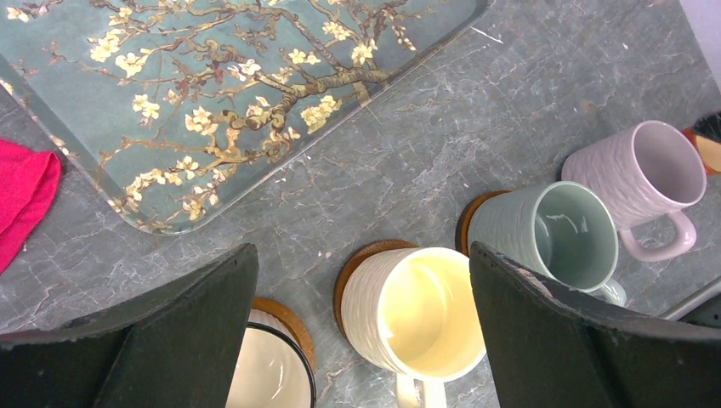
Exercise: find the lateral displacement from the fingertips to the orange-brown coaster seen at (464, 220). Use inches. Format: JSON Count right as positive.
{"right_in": 3.9}
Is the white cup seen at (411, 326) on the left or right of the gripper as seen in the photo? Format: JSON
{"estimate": "right"}
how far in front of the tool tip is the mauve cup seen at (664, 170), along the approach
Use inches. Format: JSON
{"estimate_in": 7.4}
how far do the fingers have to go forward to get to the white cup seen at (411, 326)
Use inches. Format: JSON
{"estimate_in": 1.8}
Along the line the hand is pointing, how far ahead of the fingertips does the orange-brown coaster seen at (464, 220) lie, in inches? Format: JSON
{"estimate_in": 5.5}
